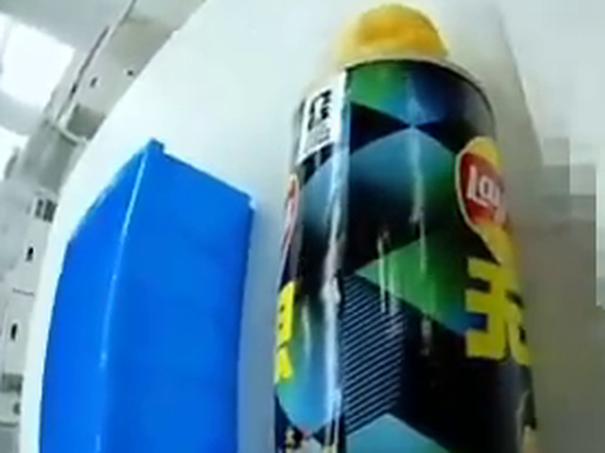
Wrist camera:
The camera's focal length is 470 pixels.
> How much distance separates the camera from the spot at pixel (262, 449)?
21.3cm
> Which one's further back, the spot at pixel (254, 412) or the spot at pixel (588, 363)?
the spot at pixel (254, 412)
> The spot at pixel (280, 203) is how far from the camera?
28.4cm
> Next: depth of the spot at pixel (148, 264) minus depth of the spot at pixel (487, 234).
12.0cm
> What is the distance between the spot at pixel (148, 264) and the spot at pixel (254, 412), measured point to point?
9.3cm
> What depth does the camera see the spot at pixel (507, 324) at?
9.6cm
